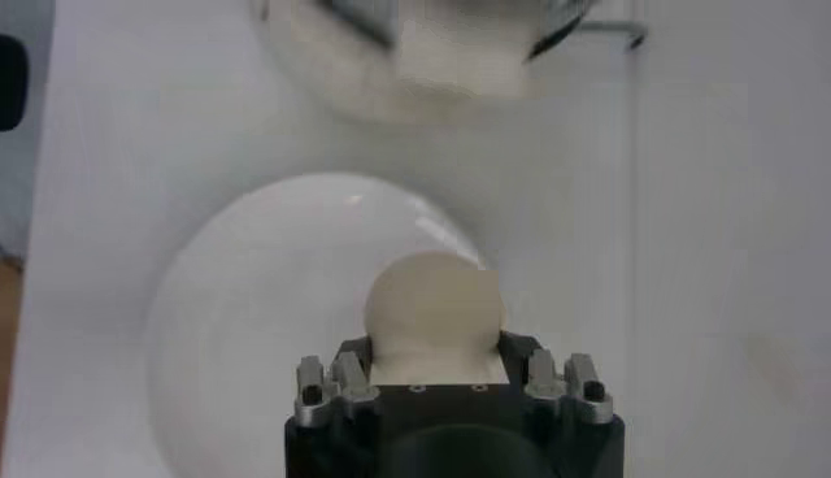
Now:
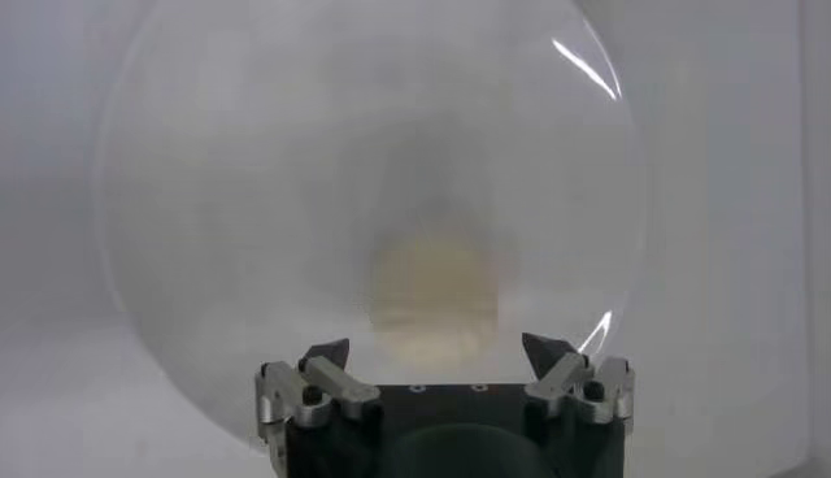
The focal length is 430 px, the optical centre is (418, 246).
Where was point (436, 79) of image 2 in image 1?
[373, 272]
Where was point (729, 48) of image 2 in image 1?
[577, 261]
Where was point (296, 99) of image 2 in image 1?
[280, 279]
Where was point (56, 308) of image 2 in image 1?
[97, 400]
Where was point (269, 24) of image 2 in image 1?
[271, 234]
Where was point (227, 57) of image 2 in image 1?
[241, 253]
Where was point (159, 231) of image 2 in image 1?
[177, 358]
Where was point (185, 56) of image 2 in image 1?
[216, 252]
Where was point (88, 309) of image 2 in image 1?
[117, 402]
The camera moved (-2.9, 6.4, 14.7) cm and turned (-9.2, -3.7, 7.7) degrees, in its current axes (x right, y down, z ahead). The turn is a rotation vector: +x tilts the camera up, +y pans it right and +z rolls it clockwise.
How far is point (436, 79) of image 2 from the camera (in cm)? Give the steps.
Same point in image 1: (373, 272)
Lens distortion: small
Without the rotation = (373, 272) rotated by (9.2, 3.7, -7.7) degrees = (400, 207)
Shift in y = 207 - 79 = 128 px
Pixels from centre = 207 - 246 = -39 px
Depth = (focal length × move down - pixels from centre × move ahead) / shift = (430 × 6.4 - (-39) × 14.7) / 128 = (2752 - (-573.3)) / 128 = 3325.3 / 128 = 26.0 cm
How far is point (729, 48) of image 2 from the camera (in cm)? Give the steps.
Same point in image 1: (577, 261)
Lens distortion: small
Without the rotation = (577, 261) rotated by (9.2, 3.7, -7.7) degrees = (607, 167)
Shift in x = 607 - 729 = -122 px
Pixels from centre = 607 - 418 = 189 px
Depth = (focal length × move right - pixels from centre × move ahead) / shift = (430 × (-2.9) - 189 × 14.7) / (-122) = (-1247 - 2778.3) / (-122) = -4025.3 / (-122) = 33.0 cm
